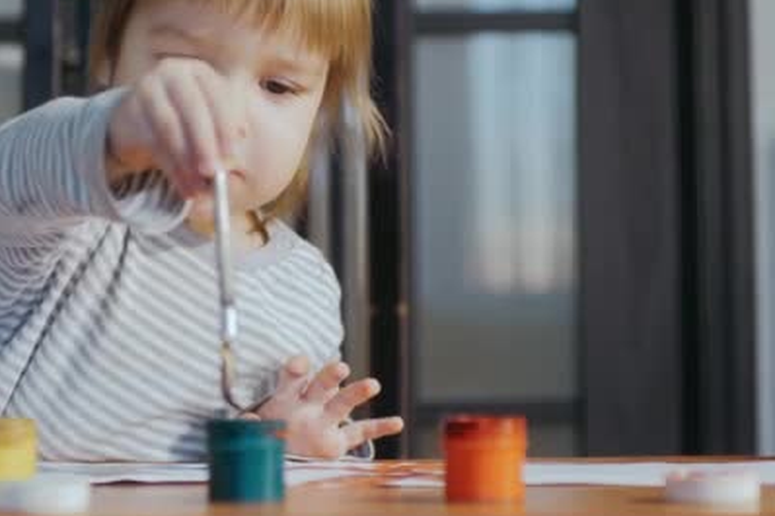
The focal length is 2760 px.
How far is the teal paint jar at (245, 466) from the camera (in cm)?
116.0
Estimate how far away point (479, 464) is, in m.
1.181
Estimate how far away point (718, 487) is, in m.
1.156
